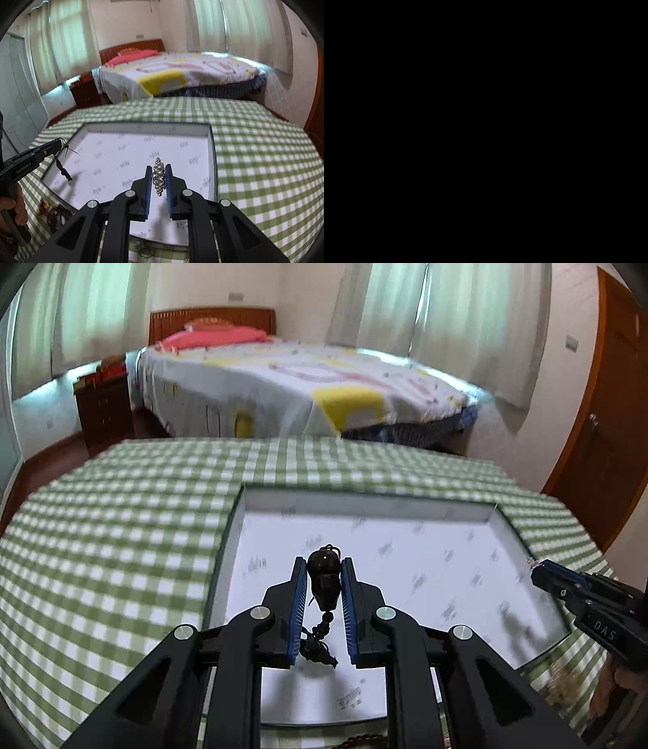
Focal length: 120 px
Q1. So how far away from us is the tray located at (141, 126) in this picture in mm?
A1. 274 mm.

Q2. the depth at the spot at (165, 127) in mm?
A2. 260 mm.

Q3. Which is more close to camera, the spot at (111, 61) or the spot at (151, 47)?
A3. The spot at (111, 61).

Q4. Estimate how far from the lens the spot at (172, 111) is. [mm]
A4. 327 mm.

